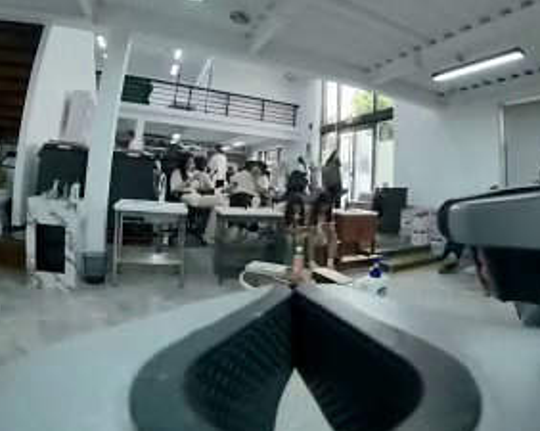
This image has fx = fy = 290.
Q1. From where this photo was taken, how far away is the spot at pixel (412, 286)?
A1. about 326.7 centimeters

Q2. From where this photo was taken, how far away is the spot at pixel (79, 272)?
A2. about 258.3 centimeters

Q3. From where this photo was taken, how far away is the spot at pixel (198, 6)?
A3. about 250.6 centimeters

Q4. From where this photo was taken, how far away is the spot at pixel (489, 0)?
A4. about 176.8 centimeters

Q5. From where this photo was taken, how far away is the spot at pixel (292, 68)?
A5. about 341.6 centimeters

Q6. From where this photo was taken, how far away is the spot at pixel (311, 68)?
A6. about 350.3 centimeters

